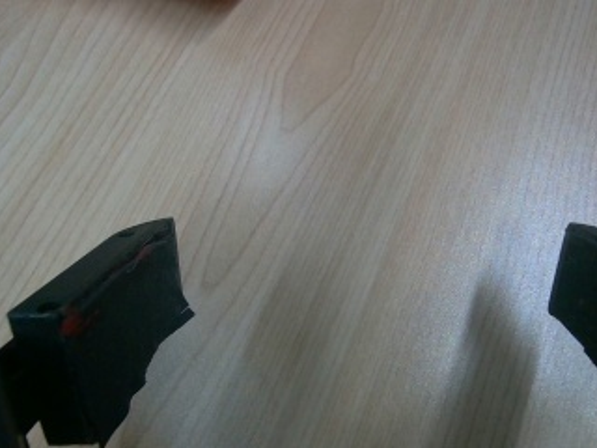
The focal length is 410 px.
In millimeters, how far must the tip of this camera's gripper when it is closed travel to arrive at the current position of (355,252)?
13

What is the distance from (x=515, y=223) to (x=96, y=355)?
11.5 cm

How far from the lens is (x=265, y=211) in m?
0.135

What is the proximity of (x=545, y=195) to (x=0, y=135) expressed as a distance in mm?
199

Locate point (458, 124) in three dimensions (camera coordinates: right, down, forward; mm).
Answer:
(54, -34, 134)

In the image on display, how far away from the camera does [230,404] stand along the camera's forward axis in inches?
4.57

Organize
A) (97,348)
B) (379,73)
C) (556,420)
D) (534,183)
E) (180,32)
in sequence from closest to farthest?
1. (97,348)
2. (556,420)
3. (534,183)
4. (379,73)
5. (180,32)

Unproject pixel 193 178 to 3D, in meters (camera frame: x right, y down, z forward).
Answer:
(-0.036, -0.016, 0.143)

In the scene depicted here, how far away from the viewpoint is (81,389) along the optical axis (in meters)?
0.065

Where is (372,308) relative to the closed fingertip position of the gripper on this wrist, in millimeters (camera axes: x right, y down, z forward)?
(4, 18, 6)

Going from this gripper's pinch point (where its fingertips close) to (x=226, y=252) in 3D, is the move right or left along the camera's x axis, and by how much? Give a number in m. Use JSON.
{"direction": "left", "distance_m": 0.041}

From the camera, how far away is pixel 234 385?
0.118 metres

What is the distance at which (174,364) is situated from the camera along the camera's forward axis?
12.2 centimetres

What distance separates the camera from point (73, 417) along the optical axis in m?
0.065

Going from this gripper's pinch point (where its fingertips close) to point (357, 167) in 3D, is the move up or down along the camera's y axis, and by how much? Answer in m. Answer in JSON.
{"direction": "up", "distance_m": 0.027}

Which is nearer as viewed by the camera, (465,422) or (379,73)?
(465,422)

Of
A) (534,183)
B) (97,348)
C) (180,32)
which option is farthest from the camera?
(180,32)

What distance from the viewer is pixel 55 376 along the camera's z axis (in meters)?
0.063

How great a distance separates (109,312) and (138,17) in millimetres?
150

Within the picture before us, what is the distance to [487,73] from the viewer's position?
0.455 ft

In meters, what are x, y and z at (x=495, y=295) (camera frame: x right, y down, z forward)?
(0.058, 0.021, 0.115)

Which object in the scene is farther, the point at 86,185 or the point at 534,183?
the point at 86,185

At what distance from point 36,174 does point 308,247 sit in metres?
0.106

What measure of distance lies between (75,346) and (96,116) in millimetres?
122

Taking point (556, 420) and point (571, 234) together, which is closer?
point (571, 234)

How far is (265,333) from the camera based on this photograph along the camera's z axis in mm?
121

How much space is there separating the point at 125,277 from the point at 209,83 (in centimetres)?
10.3
